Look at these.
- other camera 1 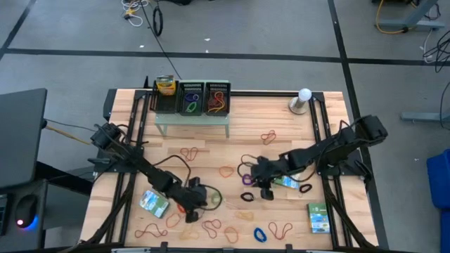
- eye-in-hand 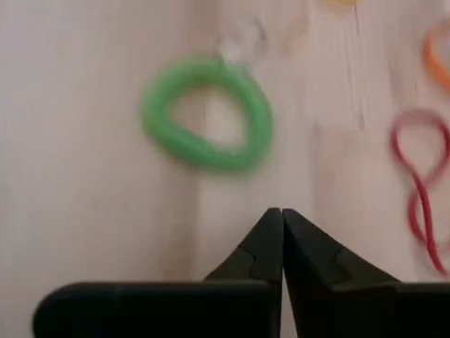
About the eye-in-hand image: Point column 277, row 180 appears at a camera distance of 12.3 centimetres.
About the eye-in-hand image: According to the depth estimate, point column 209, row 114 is 12.8 centimetres from the camera.
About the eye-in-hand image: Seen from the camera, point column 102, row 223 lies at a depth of 10.9 centimetres.
